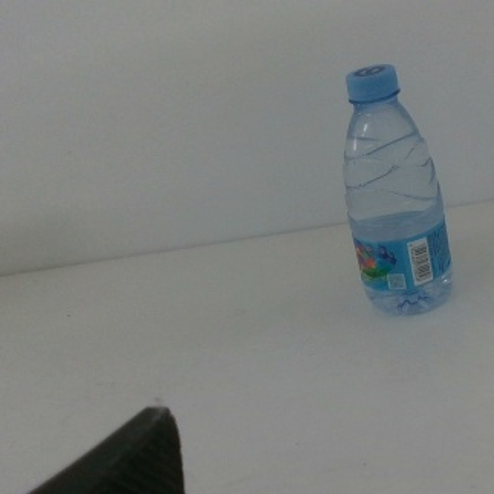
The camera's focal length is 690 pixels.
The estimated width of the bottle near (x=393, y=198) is 0.063 m.
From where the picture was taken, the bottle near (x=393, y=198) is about 0.451 m away.
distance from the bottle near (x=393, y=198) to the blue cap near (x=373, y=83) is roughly 0.073 m
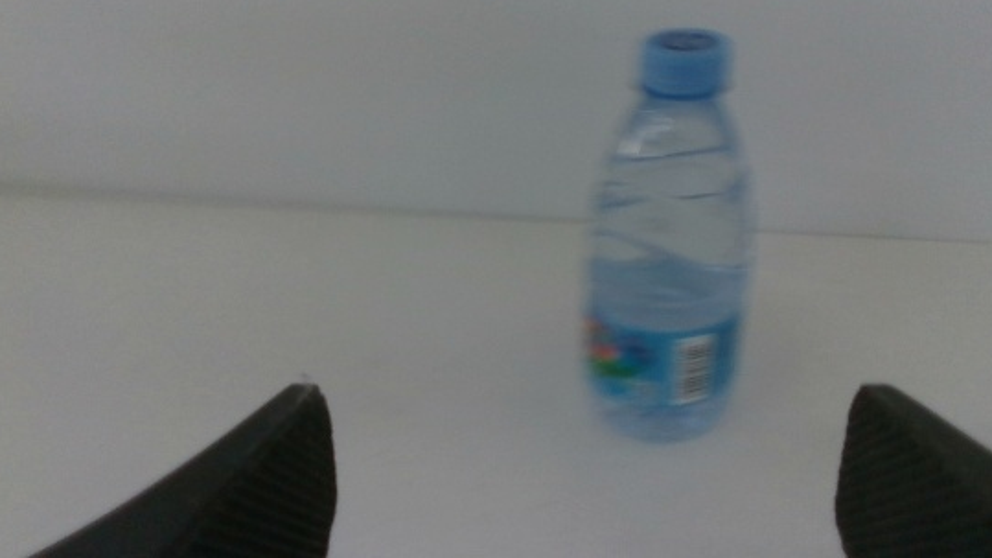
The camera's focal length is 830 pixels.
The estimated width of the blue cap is 0.030 m.
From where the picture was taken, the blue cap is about 0.298 m away.
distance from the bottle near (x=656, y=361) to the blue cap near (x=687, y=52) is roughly 0.123 m
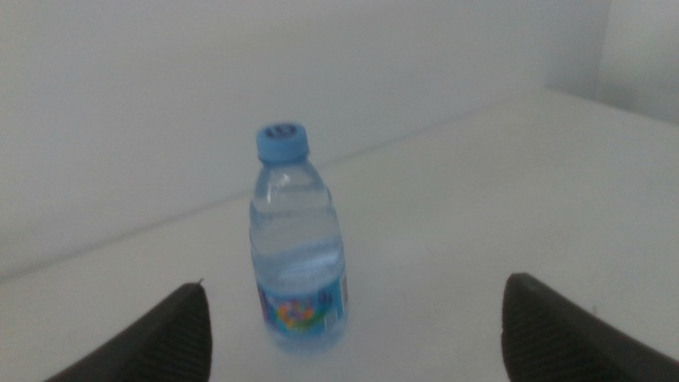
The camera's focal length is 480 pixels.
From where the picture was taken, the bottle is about 0.310 m away.
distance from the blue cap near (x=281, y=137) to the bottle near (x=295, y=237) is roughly 0.066 m
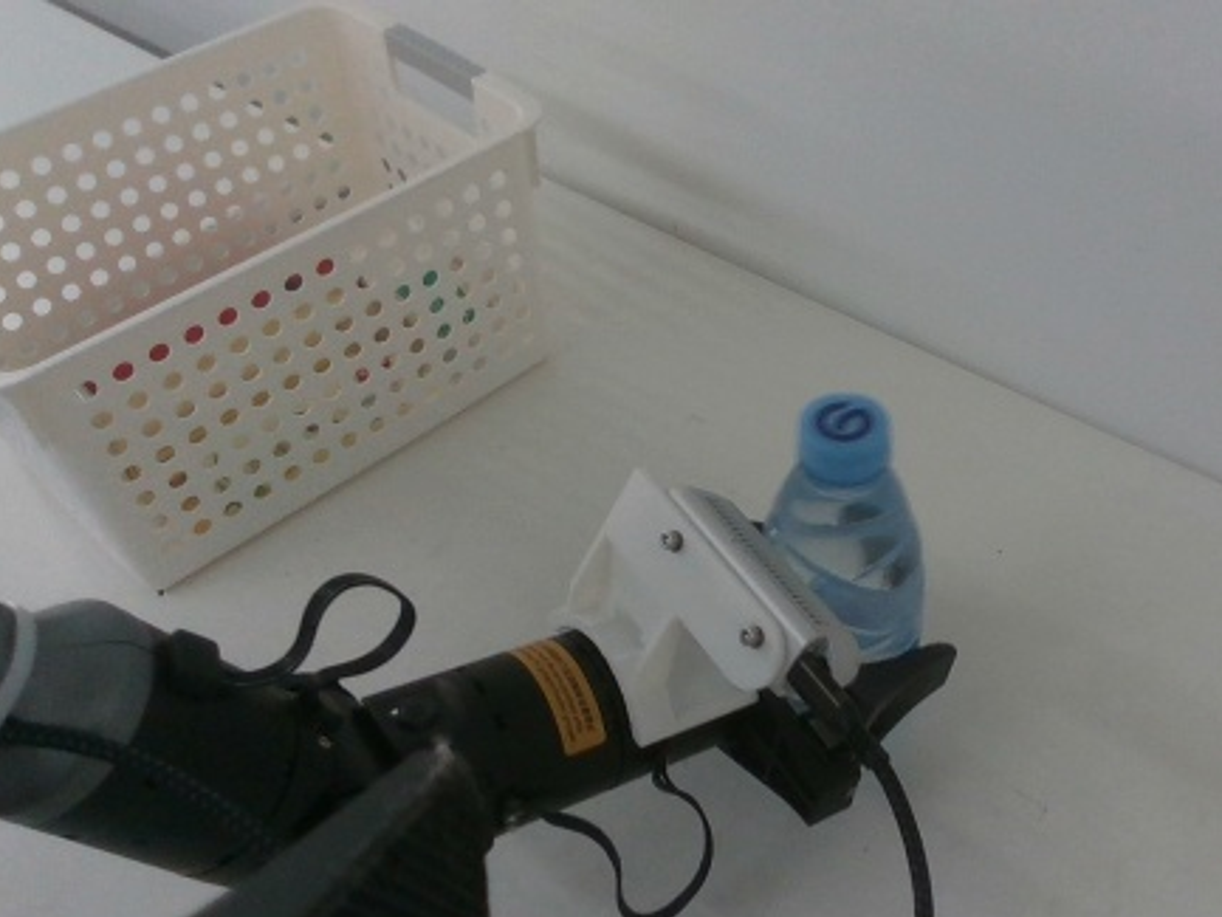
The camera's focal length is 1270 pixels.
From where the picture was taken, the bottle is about 0.424 m away.
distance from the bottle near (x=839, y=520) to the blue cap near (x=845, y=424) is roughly 0.032 m
